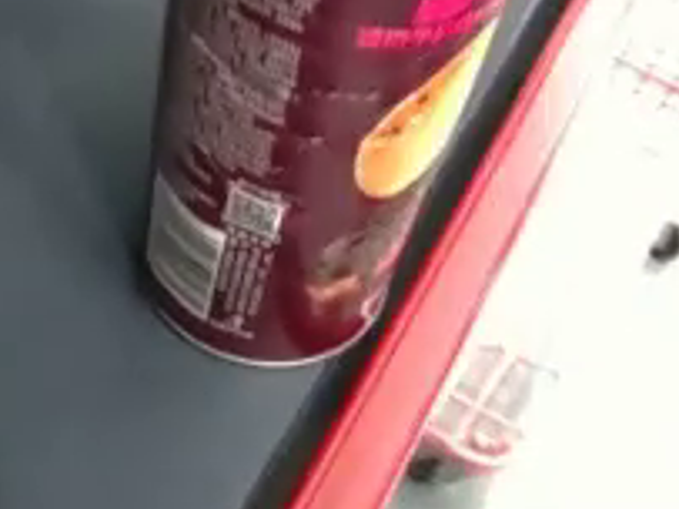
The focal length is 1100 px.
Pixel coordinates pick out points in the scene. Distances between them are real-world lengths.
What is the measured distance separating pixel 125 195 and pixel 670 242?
4.833ft

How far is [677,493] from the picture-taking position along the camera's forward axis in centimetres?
142.4

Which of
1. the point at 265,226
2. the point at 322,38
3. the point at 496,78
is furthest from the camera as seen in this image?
the point at 496,78

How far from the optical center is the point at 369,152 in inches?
8.71

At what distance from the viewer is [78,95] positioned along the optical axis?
310 mm

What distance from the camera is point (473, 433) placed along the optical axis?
1271mm

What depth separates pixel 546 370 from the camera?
1446 mm

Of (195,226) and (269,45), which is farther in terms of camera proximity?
(195,226)

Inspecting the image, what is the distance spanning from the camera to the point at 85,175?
29.5 centimetres

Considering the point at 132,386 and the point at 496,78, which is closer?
the point at 132,386

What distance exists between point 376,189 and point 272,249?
0.027 m

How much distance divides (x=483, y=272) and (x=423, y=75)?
5.20 inches

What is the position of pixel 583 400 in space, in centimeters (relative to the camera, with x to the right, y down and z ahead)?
(31.5, 19.4, 146.1)

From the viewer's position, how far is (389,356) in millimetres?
287

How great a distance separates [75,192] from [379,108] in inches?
4.34

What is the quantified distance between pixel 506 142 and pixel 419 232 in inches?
1.86

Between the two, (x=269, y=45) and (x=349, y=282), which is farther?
(x=349, y=282)

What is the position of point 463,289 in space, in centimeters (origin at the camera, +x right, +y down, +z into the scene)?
(3.5, 1.1, 32.2)

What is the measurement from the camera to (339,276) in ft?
0.829

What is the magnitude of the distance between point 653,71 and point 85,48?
2.033ft

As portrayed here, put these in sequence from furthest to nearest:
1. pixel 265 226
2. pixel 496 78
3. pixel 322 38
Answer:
pixel 496 78
pixel 265 226
pixel 322 38

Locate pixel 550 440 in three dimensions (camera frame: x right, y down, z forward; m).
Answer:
(0.264, 0.238, 1.407)

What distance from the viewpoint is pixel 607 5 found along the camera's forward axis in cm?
40.3
